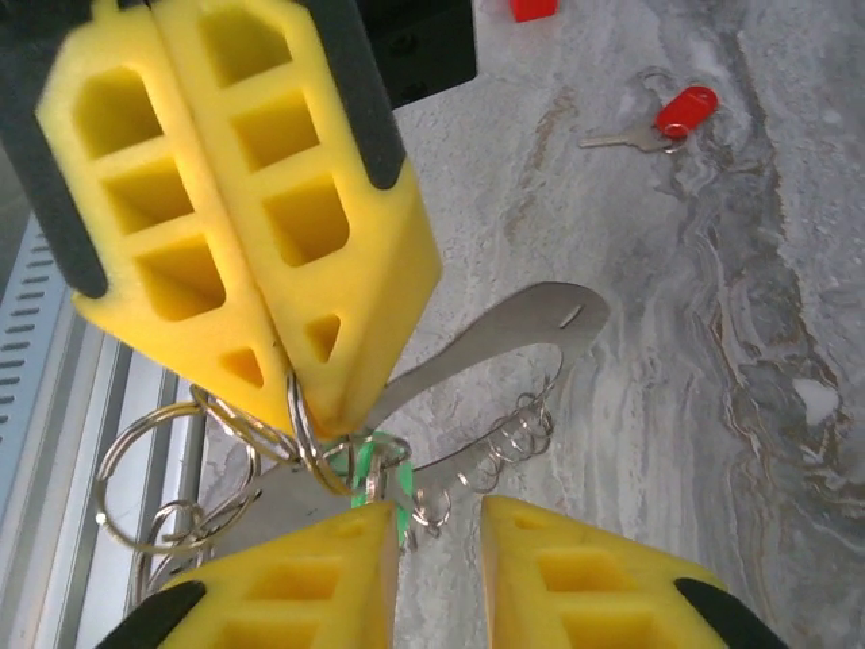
The approach depth from the fingertips to the red key seen at 684,108 is about 27 cm.
Laterally, the red key seen at 684,108 lies away from the gripper tips by 15 cm to the right.
Judging by the wrist camera, the tool tip reaches alignment with the red key seen at 684,108 by moving up.
